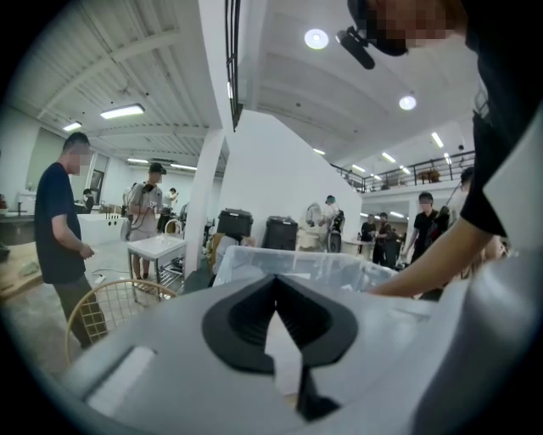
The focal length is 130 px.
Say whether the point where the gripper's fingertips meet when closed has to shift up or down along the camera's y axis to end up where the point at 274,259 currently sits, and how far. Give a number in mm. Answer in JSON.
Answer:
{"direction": "down", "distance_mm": 135}

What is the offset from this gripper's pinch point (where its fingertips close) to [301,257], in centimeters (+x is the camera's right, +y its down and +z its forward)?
(11.6, 13.5, 41.6)

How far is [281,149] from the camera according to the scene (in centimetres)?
292.0

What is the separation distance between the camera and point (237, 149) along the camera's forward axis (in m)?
2.67

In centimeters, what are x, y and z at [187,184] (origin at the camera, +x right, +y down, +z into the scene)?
(-316.7, -105.9, 422.9)

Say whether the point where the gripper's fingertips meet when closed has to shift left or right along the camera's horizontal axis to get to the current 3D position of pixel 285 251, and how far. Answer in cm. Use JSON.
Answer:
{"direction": "right", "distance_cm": 4.6}

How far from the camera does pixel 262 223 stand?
8.986 feet

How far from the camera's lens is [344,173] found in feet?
17.93

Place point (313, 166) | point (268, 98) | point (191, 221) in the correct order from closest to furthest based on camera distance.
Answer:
point (191, 221), point (313, 166), point (268, 98)

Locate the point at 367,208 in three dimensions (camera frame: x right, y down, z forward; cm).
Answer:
(459.3, -21.7, 535.9)

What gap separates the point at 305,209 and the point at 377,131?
5.79 metres

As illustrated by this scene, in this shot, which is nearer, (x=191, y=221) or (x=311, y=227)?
(x=191, y=221)

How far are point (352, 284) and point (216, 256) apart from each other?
45.27 inches

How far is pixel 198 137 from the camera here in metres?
2.12

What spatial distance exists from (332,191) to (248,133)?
8.600ft

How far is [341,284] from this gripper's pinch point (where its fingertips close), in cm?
62.7

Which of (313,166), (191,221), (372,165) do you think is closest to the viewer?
(191,221)

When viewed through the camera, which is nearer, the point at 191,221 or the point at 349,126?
the point at 191,221

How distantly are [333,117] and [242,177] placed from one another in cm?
531.5

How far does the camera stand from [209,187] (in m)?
1.81

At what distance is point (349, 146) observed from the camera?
6007 mm

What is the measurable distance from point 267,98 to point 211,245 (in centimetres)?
602.4

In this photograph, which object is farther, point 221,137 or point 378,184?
point 378,184

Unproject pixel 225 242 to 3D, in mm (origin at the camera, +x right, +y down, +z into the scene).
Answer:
(-528, 329, 1360)

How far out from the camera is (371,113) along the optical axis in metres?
3.73

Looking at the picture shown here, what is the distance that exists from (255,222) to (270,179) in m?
1.00

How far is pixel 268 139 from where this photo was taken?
2.85 m
